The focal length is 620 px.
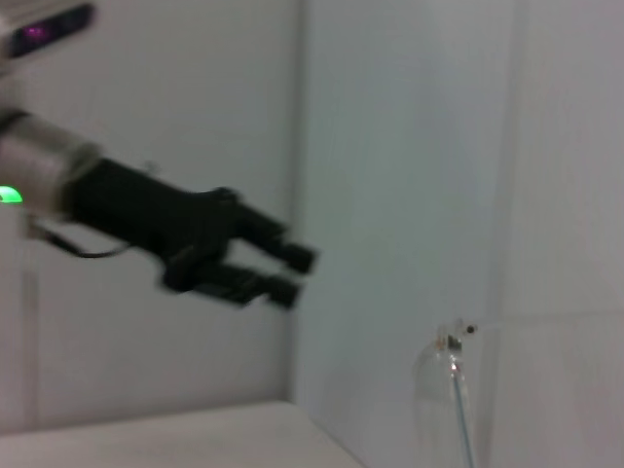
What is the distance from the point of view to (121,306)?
0.855 meters

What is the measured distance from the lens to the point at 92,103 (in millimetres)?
797

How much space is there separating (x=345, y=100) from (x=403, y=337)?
1.015ft

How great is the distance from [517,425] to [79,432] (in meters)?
0.565

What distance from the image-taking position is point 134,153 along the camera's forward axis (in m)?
0.828

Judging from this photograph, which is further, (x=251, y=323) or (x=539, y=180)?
(x=251, y=323)

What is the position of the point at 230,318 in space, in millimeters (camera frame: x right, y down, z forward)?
(-122, 127, 933)

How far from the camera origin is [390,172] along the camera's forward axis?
71.8 cm

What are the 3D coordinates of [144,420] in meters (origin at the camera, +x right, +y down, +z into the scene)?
(-0.235, 0.261, 0.881)

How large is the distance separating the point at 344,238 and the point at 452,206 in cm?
21.2

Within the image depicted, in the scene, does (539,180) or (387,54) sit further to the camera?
(387,54)

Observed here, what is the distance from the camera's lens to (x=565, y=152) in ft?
1.663

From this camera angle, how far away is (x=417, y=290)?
0.681m

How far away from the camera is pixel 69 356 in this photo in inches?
32.77

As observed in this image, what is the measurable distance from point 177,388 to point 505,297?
20.96 inches

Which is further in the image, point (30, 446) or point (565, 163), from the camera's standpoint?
point (30, 446)

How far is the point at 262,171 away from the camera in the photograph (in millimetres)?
916

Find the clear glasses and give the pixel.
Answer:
(450,397)
